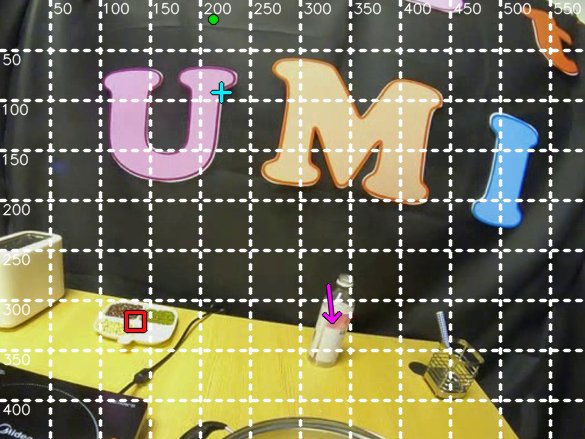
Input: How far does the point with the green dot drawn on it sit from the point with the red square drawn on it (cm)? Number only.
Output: 75.1
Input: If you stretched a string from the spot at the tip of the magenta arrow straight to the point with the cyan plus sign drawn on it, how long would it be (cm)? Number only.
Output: 55.6
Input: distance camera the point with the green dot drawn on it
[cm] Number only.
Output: 67.1
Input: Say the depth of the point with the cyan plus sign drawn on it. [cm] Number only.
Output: 70.5
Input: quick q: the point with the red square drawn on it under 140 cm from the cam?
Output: Yes.
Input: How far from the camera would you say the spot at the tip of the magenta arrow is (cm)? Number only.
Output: 62.0
